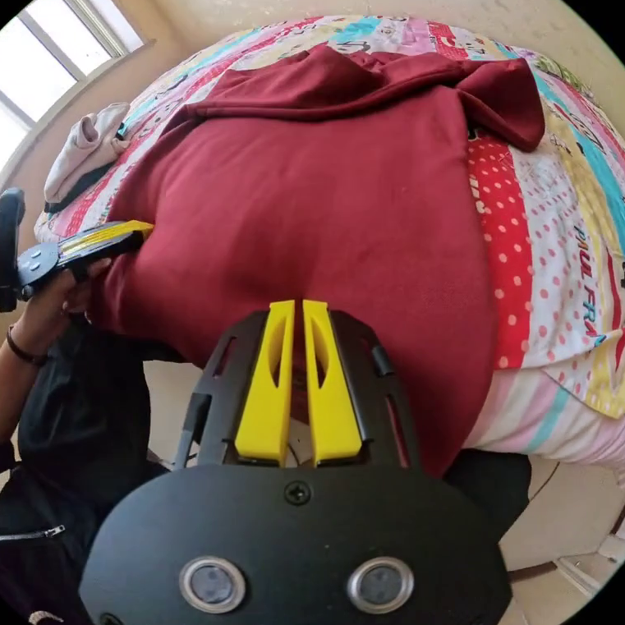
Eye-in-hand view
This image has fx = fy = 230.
Tell me the distance from the camera to pixel 197,181.
Answer: Roughly 21.2 cm
In this image, which is closer: pixel 429,142 or pixel 468,255?
Answer: Pixel 468,255
Judging from the image, how far is pixel 429,142 from pixel 468,255?
Answer: Roughly 13.9 cm
